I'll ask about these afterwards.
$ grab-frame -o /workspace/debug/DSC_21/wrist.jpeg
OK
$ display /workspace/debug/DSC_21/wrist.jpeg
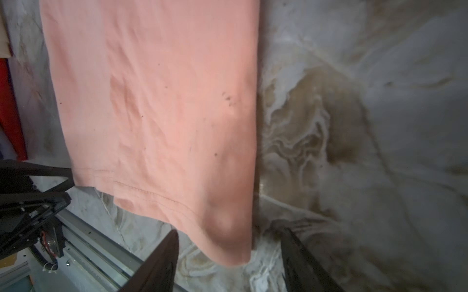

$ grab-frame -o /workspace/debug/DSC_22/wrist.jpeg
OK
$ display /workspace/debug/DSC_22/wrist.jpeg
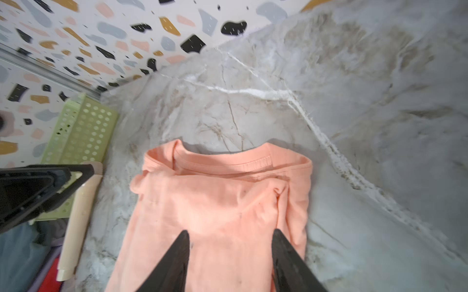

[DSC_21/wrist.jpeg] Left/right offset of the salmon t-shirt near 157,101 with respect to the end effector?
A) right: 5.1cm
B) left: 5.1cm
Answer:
B
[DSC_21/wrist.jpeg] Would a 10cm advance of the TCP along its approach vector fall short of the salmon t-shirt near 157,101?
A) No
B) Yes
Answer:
A
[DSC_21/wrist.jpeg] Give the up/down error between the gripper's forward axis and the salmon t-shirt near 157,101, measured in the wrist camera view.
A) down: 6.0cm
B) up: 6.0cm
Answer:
B
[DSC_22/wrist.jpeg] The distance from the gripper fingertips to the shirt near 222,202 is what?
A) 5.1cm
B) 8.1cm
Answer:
B
